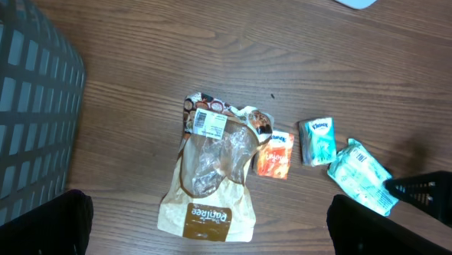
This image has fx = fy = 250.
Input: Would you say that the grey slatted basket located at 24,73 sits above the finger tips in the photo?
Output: Yes.
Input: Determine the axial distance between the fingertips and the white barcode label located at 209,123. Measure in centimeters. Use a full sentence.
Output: Projected onto the approach axis, the distance from the fingertips to the white barcode label located at 209,123 comes to 26 centimeters.
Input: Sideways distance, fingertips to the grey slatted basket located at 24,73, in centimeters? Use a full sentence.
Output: The lateral move that lines the hand up with the grey slatted basket located at 24,73 is 16 centimeters to the left.
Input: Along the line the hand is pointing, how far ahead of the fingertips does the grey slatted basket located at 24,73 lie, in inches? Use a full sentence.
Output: Moving straight along its axis, the tool tip reaches the level of the grey slatted basket located at 24,73 after 5 inches.
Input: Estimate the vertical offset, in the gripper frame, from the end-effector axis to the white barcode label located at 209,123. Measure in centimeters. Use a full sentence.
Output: In the tool frame, the vertical correction needed to align with the white barcode label located at 209,123 is 10 centimeters down.
